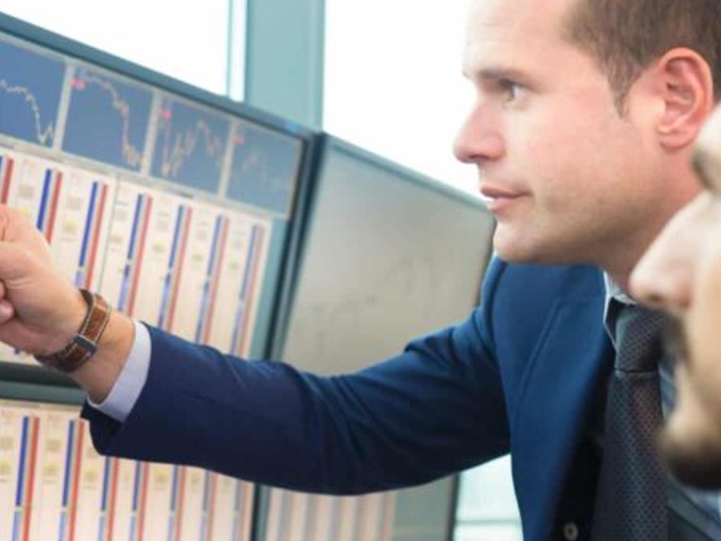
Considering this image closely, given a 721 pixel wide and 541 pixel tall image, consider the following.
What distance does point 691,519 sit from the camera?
130 centimetres

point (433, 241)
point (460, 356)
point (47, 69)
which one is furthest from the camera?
point (433, 241)

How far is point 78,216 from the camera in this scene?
52.1 inches

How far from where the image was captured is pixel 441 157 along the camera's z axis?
9.19 feet

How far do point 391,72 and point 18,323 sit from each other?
5.40ft

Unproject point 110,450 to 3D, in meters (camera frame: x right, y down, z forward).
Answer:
(-0.25, 0.18, 1.25)

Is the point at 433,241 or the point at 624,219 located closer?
the point at 624,219

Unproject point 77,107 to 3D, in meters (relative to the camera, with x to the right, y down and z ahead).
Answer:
(-0.30, -0.17, 1.30)

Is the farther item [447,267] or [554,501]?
[447,267]

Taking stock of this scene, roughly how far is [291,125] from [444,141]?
1.29 metres

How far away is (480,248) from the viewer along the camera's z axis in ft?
6.88

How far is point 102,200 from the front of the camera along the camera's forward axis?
1351 mm

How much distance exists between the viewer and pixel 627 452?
127 cm

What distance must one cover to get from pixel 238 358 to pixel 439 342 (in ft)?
0.95

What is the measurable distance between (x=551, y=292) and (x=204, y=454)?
17.7 inches

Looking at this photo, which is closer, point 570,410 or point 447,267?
point 570,410

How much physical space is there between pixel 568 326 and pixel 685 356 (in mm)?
730

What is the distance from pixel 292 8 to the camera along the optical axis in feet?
7.27

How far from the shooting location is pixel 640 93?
4.25 feet

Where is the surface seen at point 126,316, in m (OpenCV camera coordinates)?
(-0.25, 0.05, 1.31)

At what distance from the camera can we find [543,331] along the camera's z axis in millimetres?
1442

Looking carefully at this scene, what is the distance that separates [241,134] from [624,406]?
22.2 inches

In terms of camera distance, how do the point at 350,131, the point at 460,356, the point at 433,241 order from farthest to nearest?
1. the point at 350,131
2. the point at 433,241
3. the point at 460,356
